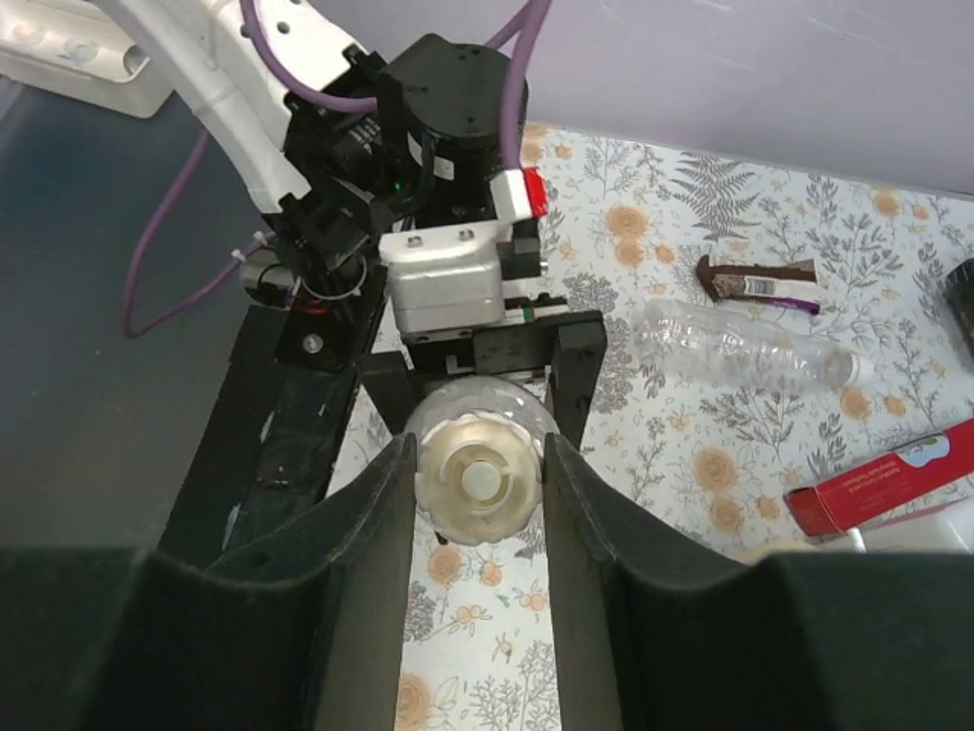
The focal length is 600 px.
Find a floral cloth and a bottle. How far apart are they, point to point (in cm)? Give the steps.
Floral cloth: at (708, 456), depth ≈ 54.5 cm
Bottle: at (722, 346), depth ≈ 59.0 cm
Difference across the image ≈ 10.6 cm
Depth difference = 59.0 - 54.5 = 4.5 cm
Total distance = sqrt(difference across the image^2 + depth difference^2) = sqrt(10.6^2 + 4.5^2) = 11.5 cm
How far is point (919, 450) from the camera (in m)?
0.500
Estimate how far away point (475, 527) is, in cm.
14.3
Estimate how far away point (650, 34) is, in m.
0.623
